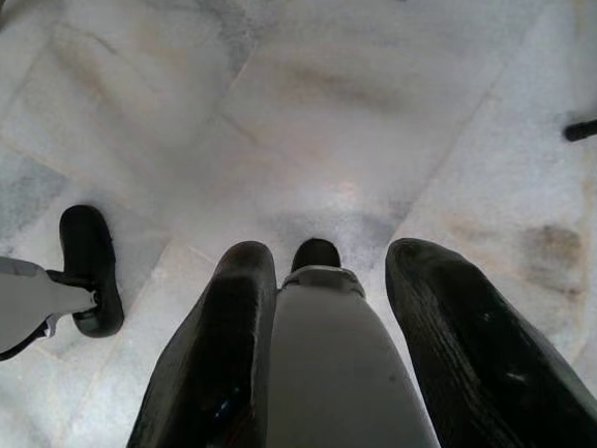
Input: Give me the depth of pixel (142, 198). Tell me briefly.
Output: 60.7 cm or so.
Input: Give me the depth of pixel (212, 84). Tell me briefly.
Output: 60.4 cm or so.
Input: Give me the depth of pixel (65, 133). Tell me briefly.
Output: 60.5 cm or so.
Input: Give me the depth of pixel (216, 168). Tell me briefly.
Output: 60.6 cm or so.
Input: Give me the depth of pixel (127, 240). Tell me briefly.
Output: 60.9 cm or so.
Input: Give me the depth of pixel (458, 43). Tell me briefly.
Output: 60.2 cm or so.
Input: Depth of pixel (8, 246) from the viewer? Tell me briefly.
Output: 60.7 cm, roughly.
